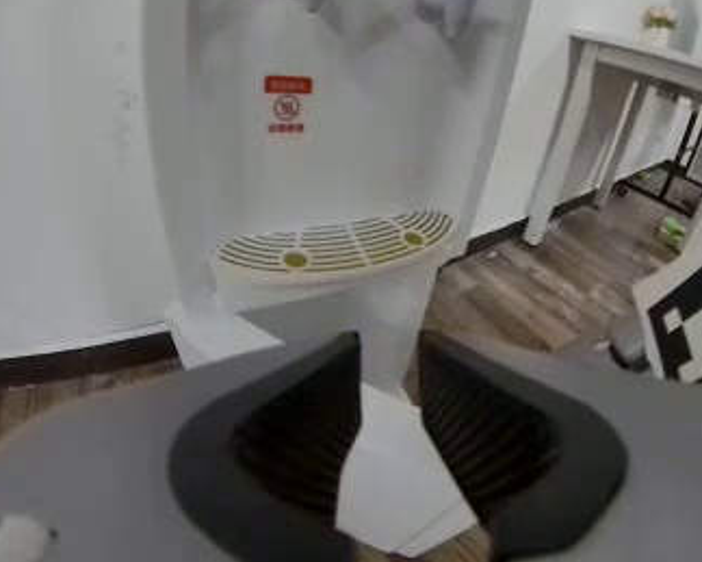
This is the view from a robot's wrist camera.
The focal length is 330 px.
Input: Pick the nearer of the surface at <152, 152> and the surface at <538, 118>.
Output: surface at <152, 152>
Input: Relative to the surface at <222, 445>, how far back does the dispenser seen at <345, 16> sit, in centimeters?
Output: 12
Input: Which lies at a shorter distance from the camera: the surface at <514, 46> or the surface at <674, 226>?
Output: surface at <514, 46>
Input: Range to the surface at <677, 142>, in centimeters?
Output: 204
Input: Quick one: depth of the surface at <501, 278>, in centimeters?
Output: 93
